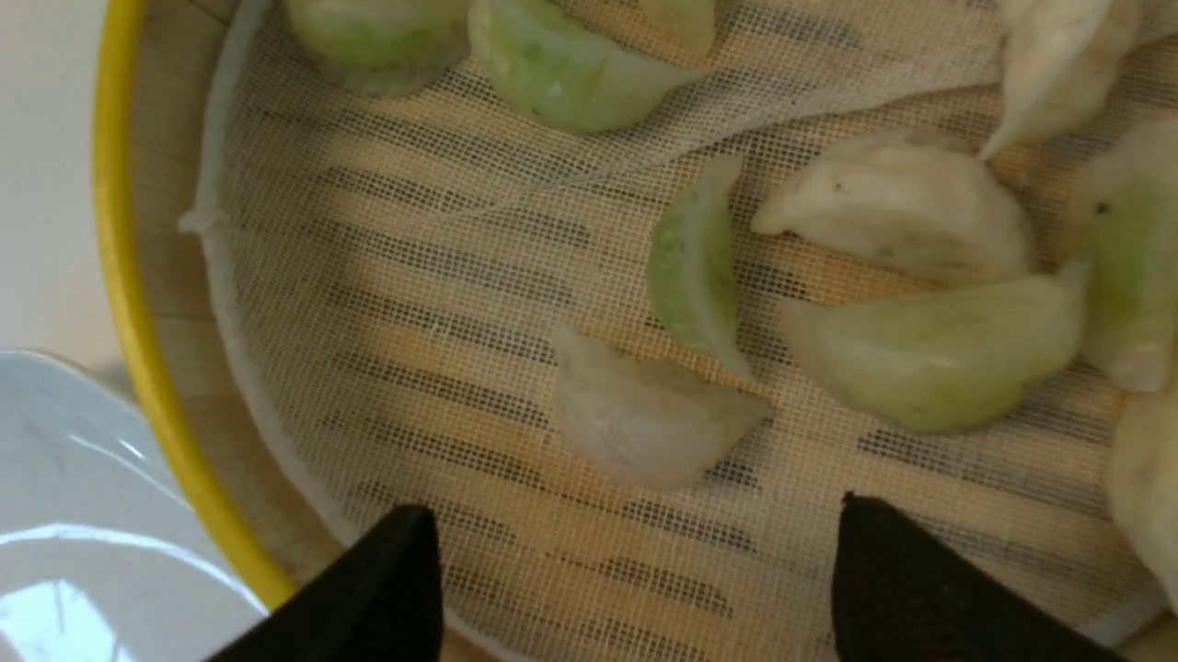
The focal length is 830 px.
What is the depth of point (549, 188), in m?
0.20
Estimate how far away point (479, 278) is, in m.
0.20
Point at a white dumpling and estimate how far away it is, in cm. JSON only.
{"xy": [897, 200], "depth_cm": 17.3}
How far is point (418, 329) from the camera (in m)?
0.20
